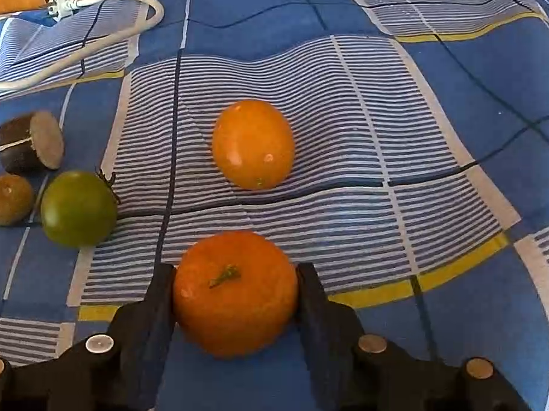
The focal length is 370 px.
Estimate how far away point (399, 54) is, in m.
0.20
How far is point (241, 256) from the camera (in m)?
0.10
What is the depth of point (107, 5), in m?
0.28
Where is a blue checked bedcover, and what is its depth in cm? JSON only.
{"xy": [501, 147], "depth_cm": 13.8}
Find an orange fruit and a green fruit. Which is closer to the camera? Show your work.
Orange fruit: at (234, 290), depth ≈ 9.4 cm
Green fruit: at (79, 206), depth ≈ 13.7 cm
Compare the depths: 9.4 < 13.7
Closer: orange fruit
